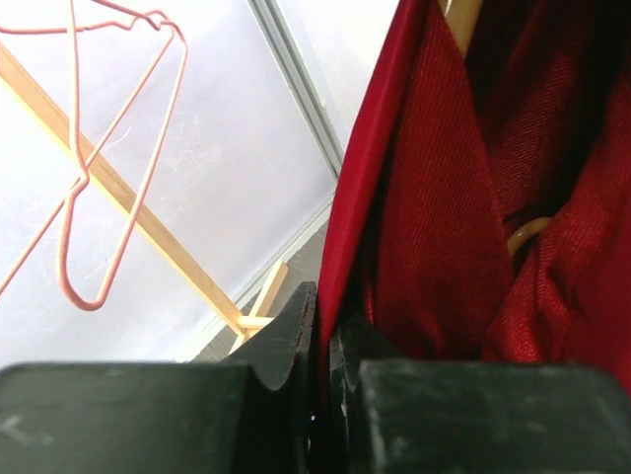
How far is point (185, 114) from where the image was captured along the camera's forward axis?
25.95 inches

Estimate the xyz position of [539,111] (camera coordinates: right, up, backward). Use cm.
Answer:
(7.4, 4.1, -13.8)

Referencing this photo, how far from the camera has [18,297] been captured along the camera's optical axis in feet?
1.887

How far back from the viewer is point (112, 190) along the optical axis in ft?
1.523

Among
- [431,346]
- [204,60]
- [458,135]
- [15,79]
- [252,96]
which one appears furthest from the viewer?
[252,96]

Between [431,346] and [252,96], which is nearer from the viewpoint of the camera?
[431,346]

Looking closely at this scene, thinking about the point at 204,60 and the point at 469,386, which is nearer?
the point at 469,386

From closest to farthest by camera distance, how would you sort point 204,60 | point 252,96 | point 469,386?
1. point 469,386
2. point 204,60
3. point 252,96

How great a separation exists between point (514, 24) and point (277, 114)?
67.4 cm

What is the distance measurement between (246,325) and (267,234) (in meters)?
0.261

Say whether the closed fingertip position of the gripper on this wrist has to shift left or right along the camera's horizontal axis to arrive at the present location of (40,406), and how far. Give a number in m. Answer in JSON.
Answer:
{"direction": "left", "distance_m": 0.022}

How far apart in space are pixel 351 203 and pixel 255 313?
1.850 feet

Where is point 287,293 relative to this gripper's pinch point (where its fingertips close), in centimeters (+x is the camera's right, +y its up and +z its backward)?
(-4.6, -7.0, -52.6)

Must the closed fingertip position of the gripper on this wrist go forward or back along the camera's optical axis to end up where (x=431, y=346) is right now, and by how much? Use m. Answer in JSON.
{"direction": "back", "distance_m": 0.021}

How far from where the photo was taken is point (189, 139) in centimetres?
67.6

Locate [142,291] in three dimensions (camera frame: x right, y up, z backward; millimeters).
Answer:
(-279, -88, -694)

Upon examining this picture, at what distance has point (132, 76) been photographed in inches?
23.43

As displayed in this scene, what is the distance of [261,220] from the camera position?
81.7 centimetres

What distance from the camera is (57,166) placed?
563 mm

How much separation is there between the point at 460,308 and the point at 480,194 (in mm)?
37

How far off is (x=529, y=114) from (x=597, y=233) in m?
0.044

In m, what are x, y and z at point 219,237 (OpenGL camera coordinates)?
(-0.170, -0.001, -0.763)

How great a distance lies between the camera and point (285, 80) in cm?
76.5

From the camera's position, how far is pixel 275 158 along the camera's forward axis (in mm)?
801

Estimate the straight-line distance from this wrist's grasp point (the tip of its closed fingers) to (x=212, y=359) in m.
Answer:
0.542
